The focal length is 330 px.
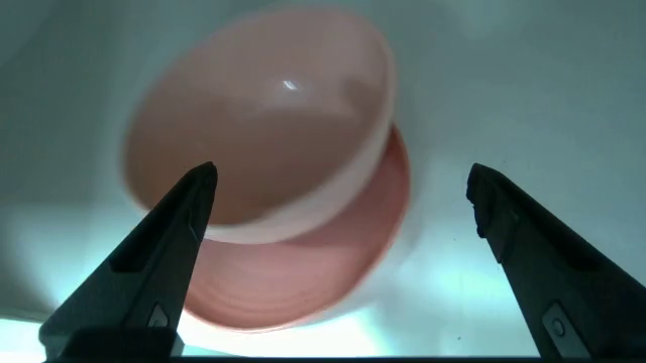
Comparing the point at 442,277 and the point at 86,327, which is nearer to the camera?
the point at 86,327

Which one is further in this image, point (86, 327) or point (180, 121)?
point (180, 121)

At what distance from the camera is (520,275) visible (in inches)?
3.55

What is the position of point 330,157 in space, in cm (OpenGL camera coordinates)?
(0.6, 1.5, -20.0)

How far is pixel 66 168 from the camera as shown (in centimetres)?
28.6

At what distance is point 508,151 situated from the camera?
0.557 feet

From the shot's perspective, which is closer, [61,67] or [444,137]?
[444,137]

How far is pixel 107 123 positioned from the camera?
0.296 m

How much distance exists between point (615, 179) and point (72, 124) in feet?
1.350

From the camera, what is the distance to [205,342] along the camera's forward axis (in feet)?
0.582

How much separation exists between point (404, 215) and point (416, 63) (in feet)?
0.365

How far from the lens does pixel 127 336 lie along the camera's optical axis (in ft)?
0.193

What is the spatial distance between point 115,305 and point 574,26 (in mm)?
254

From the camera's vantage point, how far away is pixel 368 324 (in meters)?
0.154

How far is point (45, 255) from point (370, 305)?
0.812 feet

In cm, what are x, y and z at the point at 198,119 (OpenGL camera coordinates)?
(-7.4, 3.8, -19.6)

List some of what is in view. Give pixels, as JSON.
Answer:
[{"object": "bowl", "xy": [261, 151]}]

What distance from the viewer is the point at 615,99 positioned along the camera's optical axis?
0.164 meters
